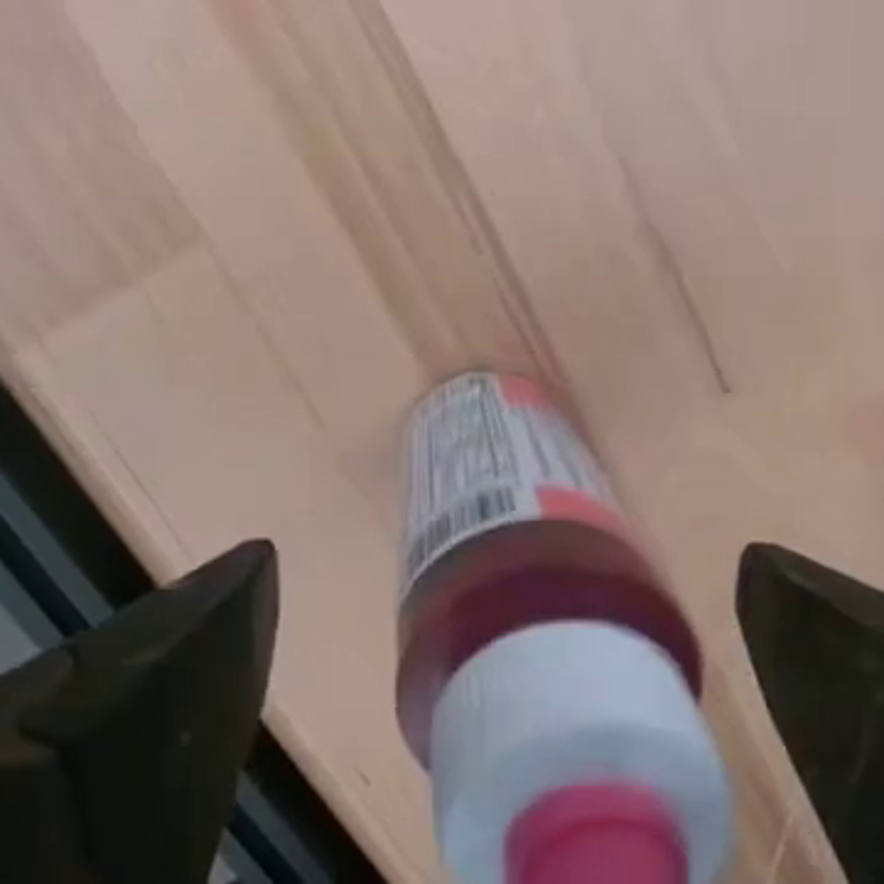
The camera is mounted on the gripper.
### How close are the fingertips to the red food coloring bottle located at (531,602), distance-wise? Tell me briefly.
I'd put it at 19 mm.

